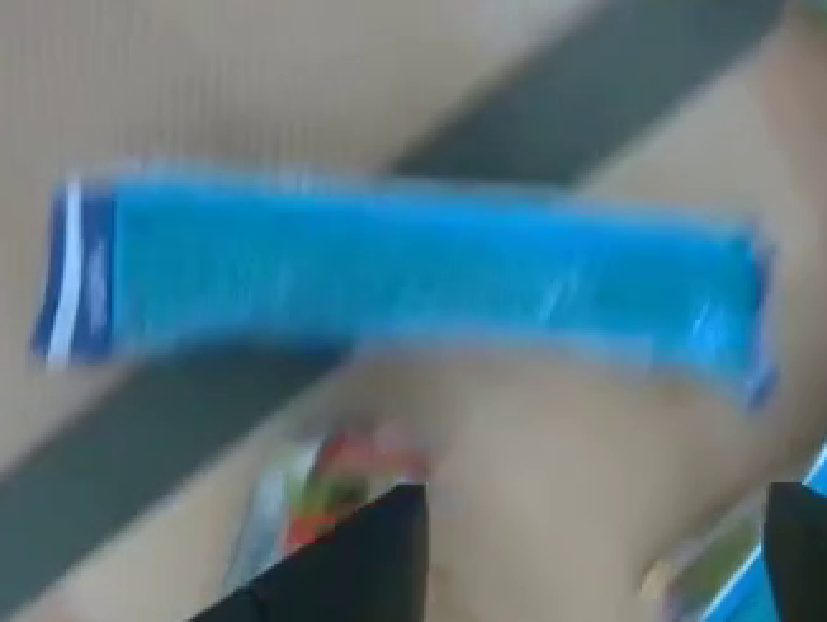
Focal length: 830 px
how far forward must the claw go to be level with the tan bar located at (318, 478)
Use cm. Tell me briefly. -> The approach-axis offset between the TCP and the tan bar located at (318, 478) is 4.5 cm.
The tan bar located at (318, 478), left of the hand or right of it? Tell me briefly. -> Relative to my fingers, the tan bar located at (318, 478) is on my left.
